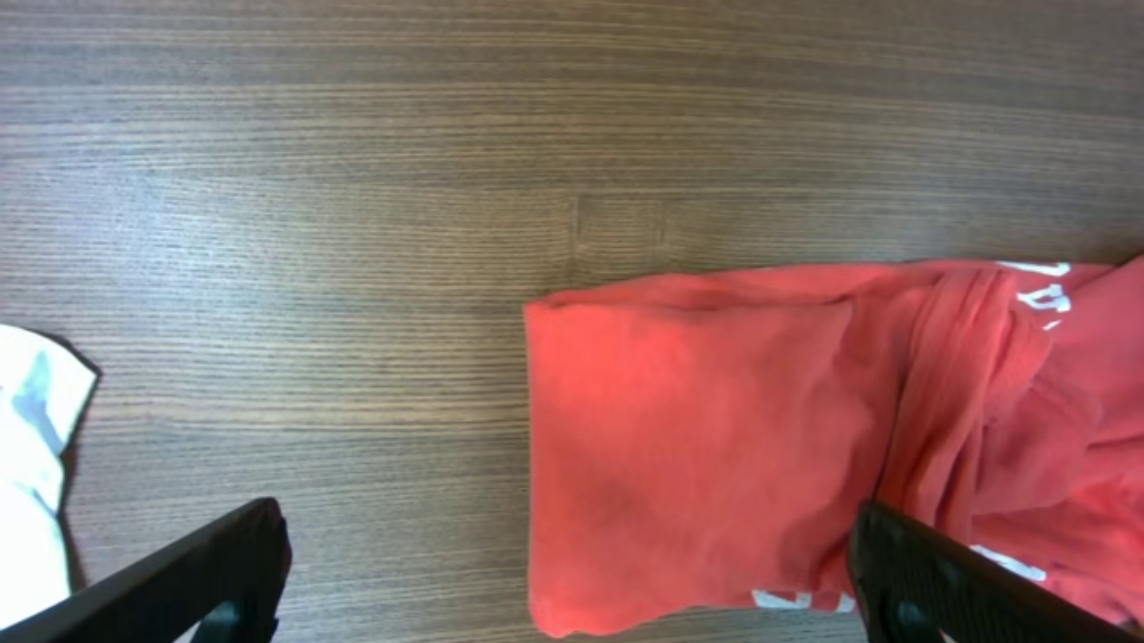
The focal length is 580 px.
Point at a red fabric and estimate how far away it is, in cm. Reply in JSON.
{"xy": [744, 390], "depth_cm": 24.7}
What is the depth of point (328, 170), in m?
0.228
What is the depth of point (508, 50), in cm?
23.6
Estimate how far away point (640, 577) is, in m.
0.242
